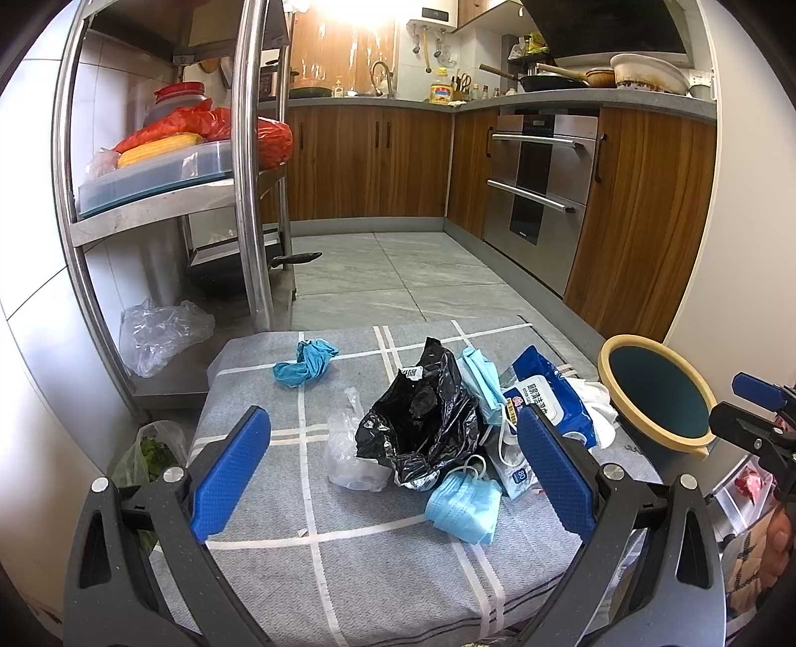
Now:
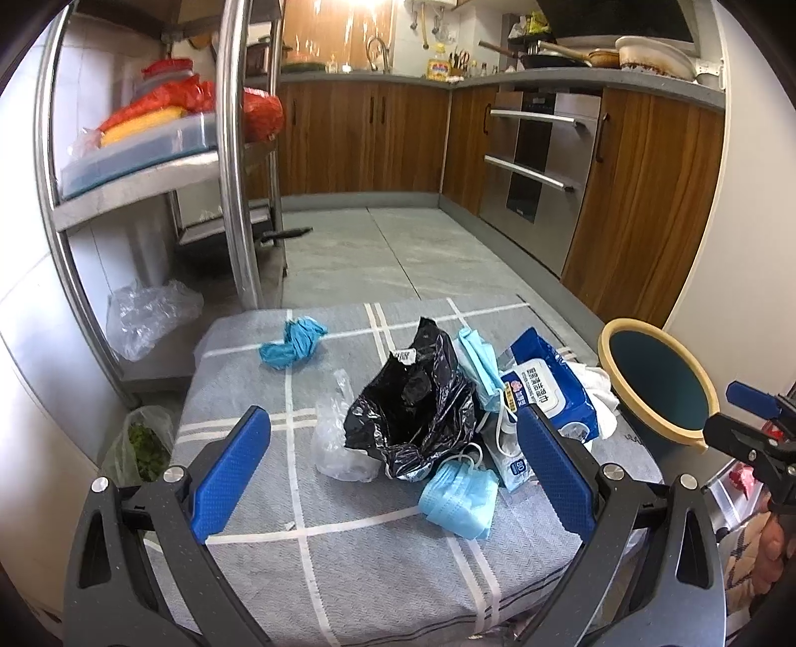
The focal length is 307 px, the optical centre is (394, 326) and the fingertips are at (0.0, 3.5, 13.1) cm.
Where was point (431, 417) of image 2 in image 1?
[436, 429]
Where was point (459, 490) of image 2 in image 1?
[464, 498]
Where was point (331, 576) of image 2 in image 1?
[341, 580]
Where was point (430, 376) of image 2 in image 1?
[435, 391]
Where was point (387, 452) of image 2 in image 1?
[396, 460]
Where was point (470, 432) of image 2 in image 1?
[474, 443]
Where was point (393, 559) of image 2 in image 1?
[401, 563]
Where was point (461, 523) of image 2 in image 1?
[465, 527]
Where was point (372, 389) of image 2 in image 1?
[381, 405]
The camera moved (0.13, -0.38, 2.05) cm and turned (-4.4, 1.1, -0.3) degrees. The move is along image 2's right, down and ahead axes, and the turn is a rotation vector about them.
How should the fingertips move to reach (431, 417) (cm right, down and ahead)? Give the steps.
In image 1: (436, 429)
Lens distortion: too large to triangulate
Estimated depth ≈ 21.7 cm
Right of the camera ≈ 2.7 cm
Down from the camera ≈ 6.7 cm
Offset = (right, down, depth) - fingertips = (2.7, 6.7, 21.7) - (0.0, 3.5, 13.1) = (2.7, 3.2, 8.6) cm
Between the fingers? no
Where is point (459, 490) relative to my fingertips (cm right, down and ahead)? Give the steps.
In image 1: (464, 498)
Lens distortion: too large to triangulate
Estimated depth ≈ 21.0 cm
Right of the camera ≈ 5.1 cm
Down from the camera ≈ 12.8 cm
Offset = (right, down, depth) - fingertips = (5.1, 12.8, 21.0) - (0.0, 3.5, 13.1) = (5.1, 9.3, 7.9) cm
Between the fingers? no
